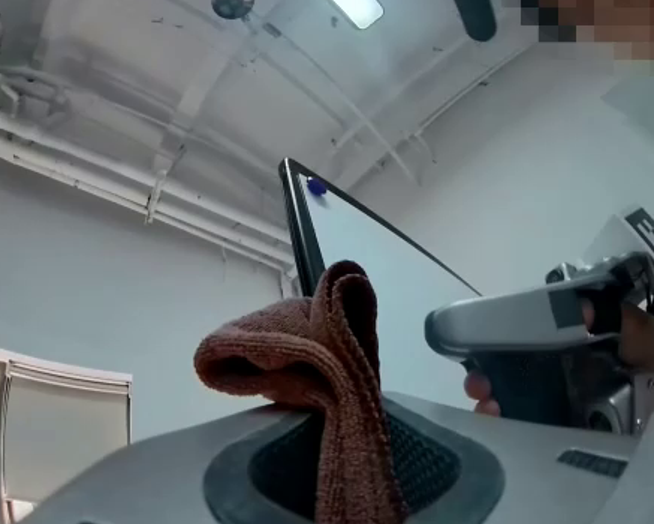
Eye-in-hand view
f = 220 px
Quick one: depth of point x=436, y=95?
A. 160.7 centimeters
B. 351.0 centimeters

A

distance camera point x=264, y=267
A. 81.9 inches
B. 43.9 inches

A

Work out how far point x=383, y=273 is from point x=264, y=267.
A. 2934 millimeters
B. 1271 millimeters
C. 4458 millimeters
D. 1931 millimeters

D

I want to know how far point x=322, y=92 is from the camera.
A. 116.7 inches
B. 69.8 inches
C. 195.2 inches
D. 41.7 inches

B

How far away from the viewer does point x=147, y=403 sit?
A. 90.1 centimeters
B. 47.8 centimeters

A

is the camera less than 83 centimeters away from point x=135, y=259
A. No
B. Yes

A

